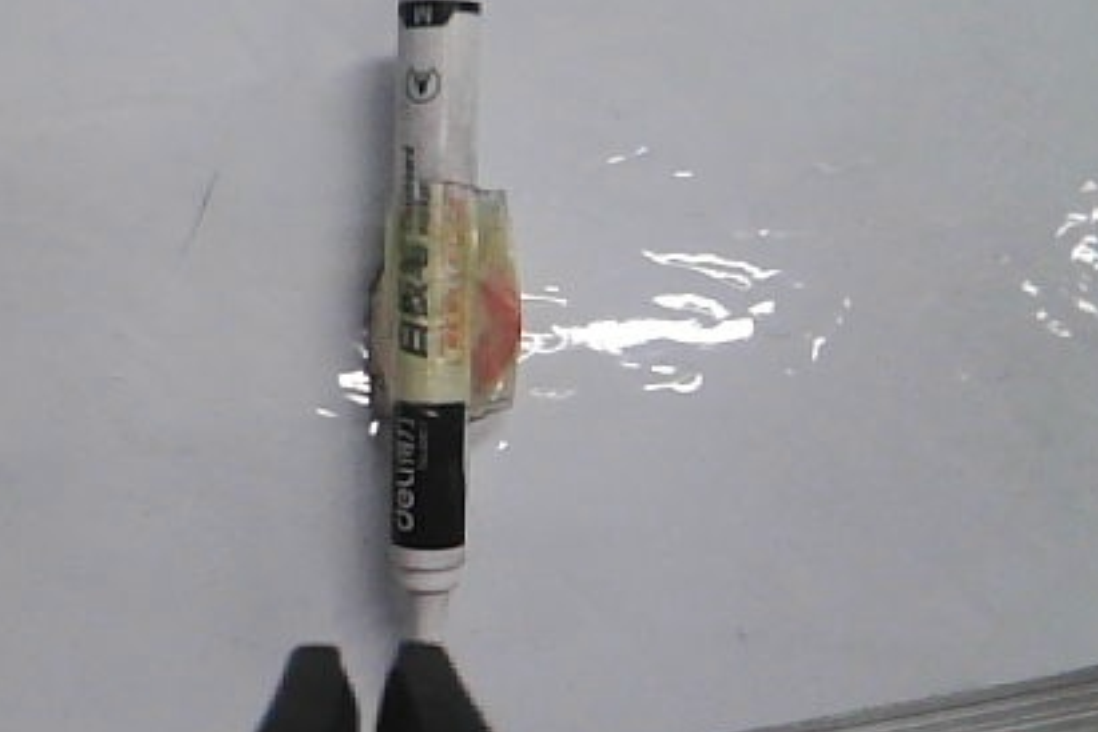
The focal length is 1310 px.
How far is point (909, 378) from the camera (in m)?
0.28
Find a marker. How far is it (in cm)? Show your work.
Pixel: (431, 217)
Opposite edges: (383, 297), (468, 300)
Apparent size = sqrt((468 - 383)^2 + (300 - 297)^2) = 85 px
True size ≈ 1.6 cm
Distance = focal length * true size / apparent size = 1310 * 1.6 / 85 = 24.7 cm
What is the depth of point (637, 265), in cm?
26.8
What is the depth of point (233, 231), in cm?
25.9
